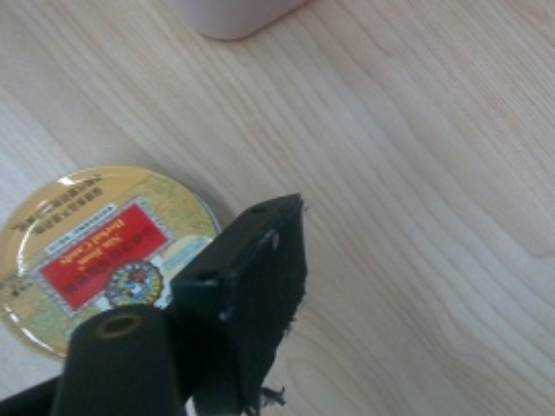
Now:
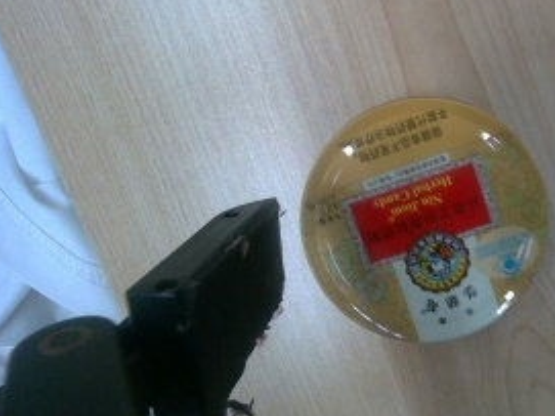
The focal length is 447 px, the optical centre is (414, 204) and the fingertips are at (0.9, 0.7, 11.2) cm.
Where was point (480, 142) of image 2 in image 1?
[136, 187]
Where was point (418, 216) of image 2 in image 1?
[104, 258]
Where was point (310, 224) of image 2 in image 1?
[3, 300]
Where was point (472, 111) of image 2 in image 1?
[121, 169]
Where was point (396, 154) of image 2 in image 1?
[68, 218]
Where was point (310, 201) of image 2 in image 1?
out of view
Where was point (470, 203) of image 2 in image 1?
[145, 233]
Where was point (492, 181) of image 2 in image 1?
[156, 210]
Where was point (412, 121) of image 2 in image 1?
[74, 191]
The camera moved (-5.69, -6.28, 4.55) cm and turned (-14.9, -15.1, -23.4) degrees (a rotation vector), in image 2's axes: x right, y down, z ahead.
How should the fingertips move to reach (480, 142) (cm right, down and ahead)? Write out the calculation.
In image 1: (136, 187)
Lens distortion: small
Without the rotation = (136, 187) rotated by (14.9, 15.1, 23.4) degrees = (314, -6)
Parallax in x = 314 - 480 = -166 px
Pixels from centre = 314 - 414 = -100 px
Depth = (focal length · move right - pixels from centre · move ahead) / parallax = (447 · (-5.69) - (-100) · 4.55) / (-166) = (-2543.43 - (-455)) / (-166) = -2088.43 / (-166) = 12.6 cm
Right of the camera = (x - centre x) · depth / focal length = (480 - 414) · 12.6 / 447 = 1.9 cm
Down from the camera = (y - centre y) · depth / focal length = (142 - 204) · 12.6 / 447 = -1.7 cm
Offset = (right, down, depth) - fingertips = (1.9, -1.7, 12.6) - (0.9, 0.7, 11.2) = (1.0, -2.4, 1.4) cm
Between the fingers? no
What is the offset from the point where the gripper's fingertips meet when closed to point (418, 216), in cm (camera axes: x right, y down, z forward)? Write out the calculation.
In image 1: (104, 258)
Lens distortion: small
Without the rotation = (104, 258) rotated by (14.9, 15.1, 23.4) degrees = (271, 51)
Parallax in y = 51 - 216 = -165 px
Pixels from centre = 51 - 204 = -153 px
Depth = (focal length · move down - pixels from centre · move ahead) / parallax = (447 · (-6.28) - (-153) · 4.55) / (-165) = (-2807.16 - (-696.15)) / (-165) = -2111.01 / (-165) = 12.8 cm
Right of the camera = (x - centre x) · depth / focal length = (418 - 414) · 12.8 / 447 = 0.1 cm
Down from the camera = (y - centre y) · depth / focal length = (216 - 204) · 12.8 / 447 = 0.3 cm
Offset = (right, down, depth) - fingertips = (0.1, 0.3, 12.8) - (0.9, 0.7, 11.2) = (-0.8, -0.4, 1.6) cm
Between the fingers? no
